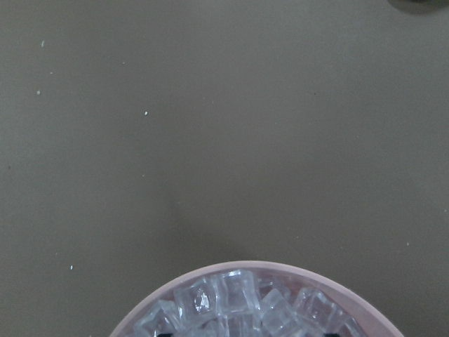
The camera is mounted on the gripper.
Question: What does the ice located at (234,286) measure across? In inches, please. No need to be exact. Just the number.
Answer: 1

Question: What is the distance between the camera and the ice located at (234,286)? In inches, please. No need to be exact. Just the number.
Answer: 8

